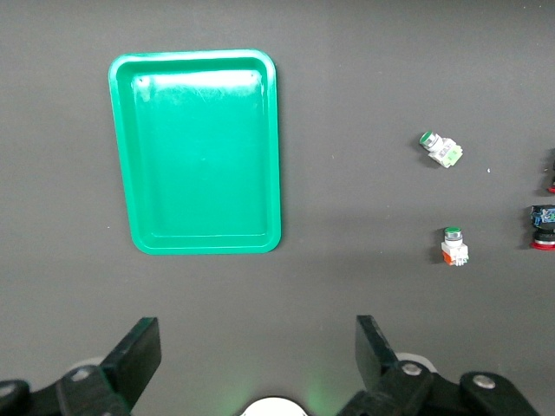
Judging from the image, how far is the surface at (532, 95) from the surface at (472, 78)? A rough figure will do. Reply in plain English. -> A straight line from the surface at (532, 95) to the surface at (472, 78) would be 10 cm long.
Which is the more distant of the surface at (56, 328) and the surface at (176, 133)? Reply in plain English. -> In terms of distance to the camera, between the surface at (56, 328) and the surface at (176, 133) the larger belongs to the surface at (56, 328).
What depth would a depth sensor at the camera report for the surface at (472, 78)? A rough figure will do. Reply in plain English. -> The surface at (472, 78) lies at roughly 54 cm from the camera.
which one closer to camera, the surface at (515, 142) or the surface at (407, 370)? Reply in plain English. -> Between the surface at (515, 142) and the surface at (407, 370), the one more in the foreground is the surface at (407, 370).
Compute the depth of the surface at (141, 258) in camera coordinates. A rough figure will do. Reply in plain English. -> The surface at (141, 258) sits 63 cm from the camera.
